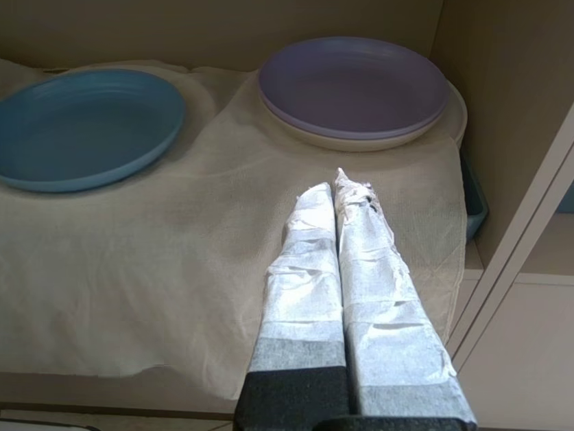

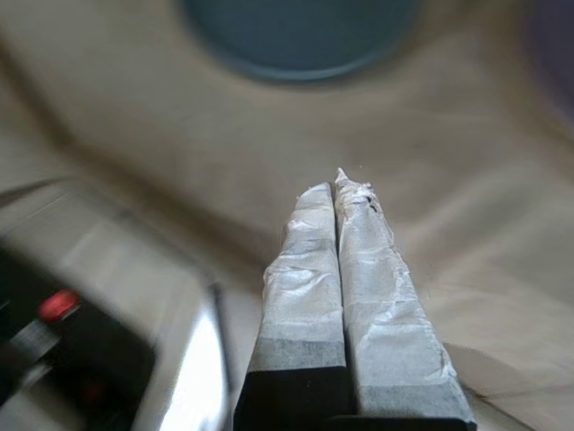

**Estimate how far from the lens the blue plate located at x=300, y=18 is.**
36.1 cm

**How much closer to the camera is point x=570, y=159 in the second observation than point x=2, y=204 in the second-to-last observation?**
8.7 cm

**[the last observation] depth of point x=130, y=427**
45.1 cm

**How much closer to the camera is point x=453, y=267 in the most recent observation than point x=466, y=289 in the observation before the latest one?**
8.6 cm

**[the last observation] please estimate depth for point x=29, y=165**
91.6 cm

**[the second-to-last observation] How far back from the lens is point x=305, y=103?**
47.3 cm

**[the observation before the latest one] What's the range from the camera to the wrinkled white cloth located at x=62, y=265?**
43.5 cm

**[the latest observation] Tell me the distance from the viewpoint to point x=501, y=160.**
32.6 cm

